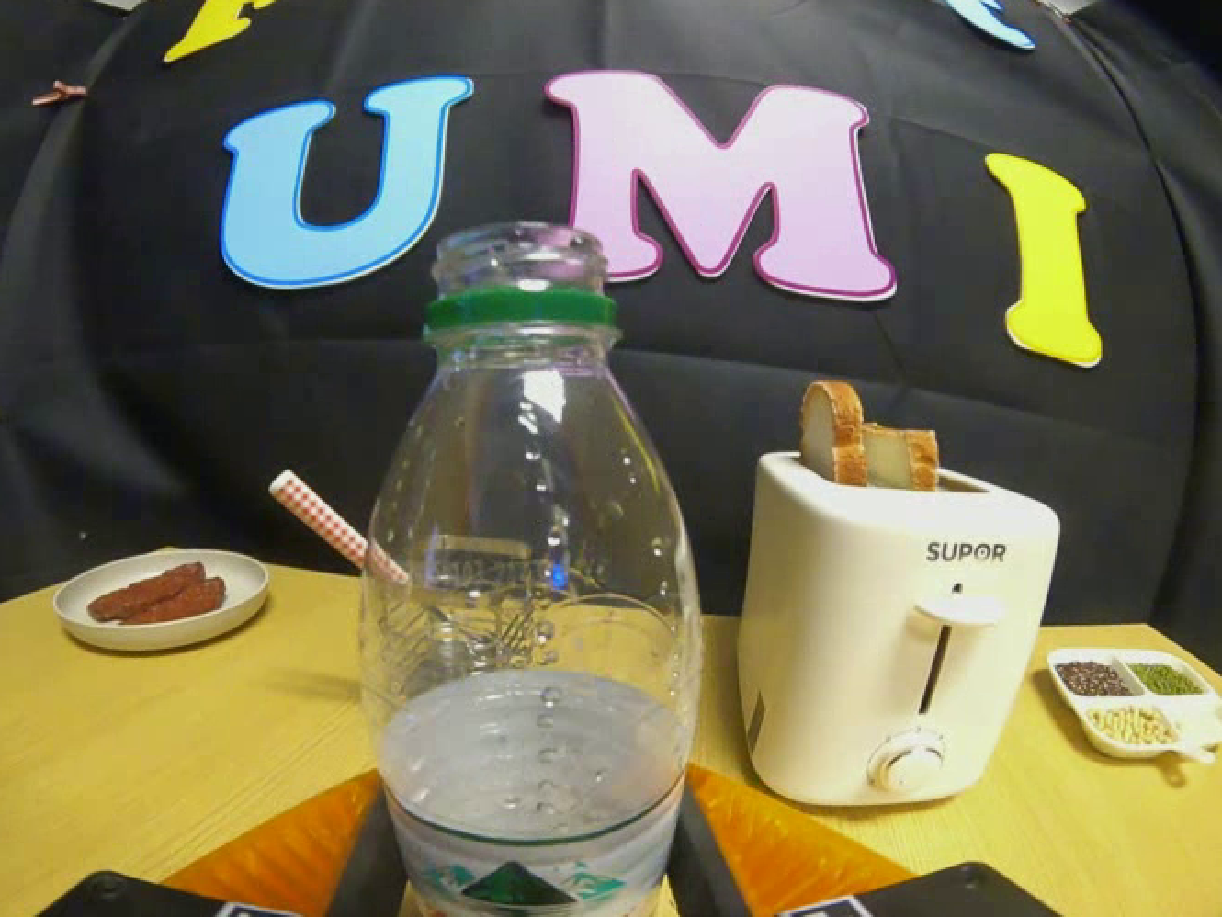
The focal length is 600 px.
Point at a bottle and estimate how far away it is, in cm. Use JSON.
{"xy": [528, 576], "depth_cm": 9.2}
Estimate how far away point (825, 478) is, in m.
0.268
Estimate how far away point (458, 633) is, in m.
0.094
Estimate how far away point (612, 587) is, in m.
0.095
